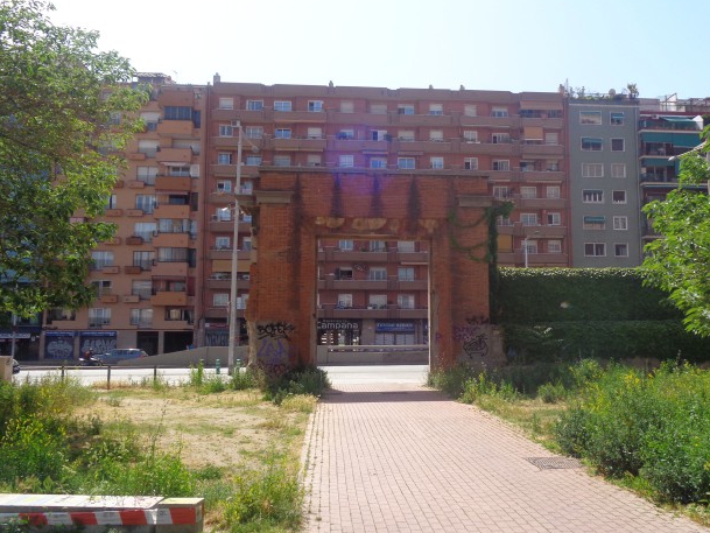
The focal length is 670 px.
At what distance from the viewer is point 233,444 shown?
1062 cm

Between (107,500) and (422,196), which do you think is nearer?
(107,500)

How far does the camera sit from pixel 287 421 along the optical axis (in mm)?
13123

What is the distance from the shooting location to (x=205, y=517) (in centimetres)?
643

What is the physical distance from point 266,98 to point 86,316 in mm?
23273

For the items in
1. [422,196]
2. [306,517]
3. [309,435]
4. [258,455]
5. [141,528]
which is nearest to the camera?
[141,528]

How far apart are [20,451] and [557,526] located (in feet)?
19.8

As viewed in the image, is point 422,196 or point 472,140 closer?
point 422,196

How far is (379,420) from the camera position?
537 inches

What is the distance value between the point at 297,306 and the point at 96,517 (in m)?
14.9

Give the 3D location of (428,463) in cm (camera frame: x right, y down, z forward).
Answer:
(103, 275, 927)

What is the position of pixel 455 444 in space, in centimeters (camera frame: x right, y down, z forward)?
(161, 286, 1065)

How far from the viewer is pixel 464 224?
21.1 metres

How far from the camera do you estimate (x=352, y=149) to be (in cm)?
5603

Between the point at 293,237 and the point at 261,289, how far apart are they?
6.14ft

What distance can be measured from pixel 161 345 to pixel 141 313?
315 centimetres

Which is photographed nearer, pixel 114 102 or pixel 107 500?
pixel 107 500

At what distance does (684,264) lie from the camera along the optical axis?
26.2 feet

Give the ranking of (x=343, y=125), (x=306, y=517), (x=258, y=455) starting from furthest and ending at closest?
(x=343, y=125) > (x=258, y=455) > (x=306, y=517)

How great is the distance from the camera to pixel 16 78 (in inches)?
436

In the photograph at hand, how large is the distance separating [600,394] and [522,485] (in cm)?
331

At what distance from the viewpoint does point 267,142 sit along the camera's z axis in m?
55.4

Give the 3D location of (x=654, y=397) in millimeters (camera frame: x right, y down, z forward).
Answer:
(4402, 1918, 9594)
